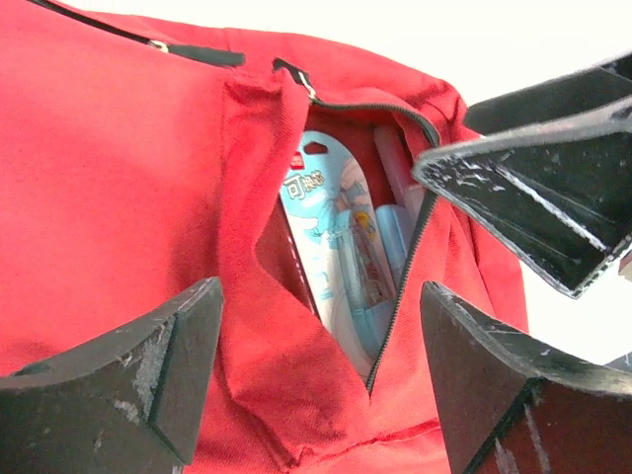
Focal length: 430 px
To close the sideways distance to the partly zipper near (213,56), should the arm shift left or right as seen by the wrist camera?
=> left
Which side of the partly zipper near (213,56) is its near side to the gripper, left or right, as the camera sees it?
=> right
